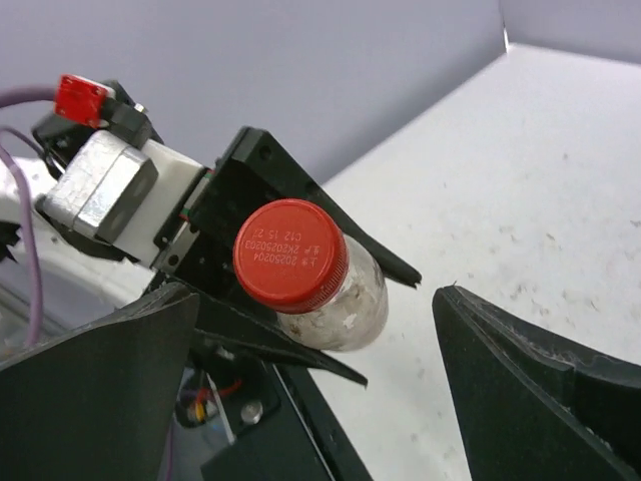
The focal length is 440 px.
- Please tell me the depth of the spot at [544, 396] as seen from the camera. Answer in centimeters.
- 7.8 cm
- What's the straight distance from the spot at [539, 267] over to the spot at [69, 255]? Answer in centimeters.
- 55.0 cm
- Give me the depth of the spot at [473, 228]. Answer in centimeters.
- 60.6 cm
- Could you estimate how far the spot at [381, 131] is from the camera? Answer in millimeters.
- 877 mm
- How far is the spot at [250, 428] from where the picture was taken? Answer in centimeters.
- 53.5 cm
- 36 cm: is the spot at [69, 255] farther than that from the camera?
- Yep
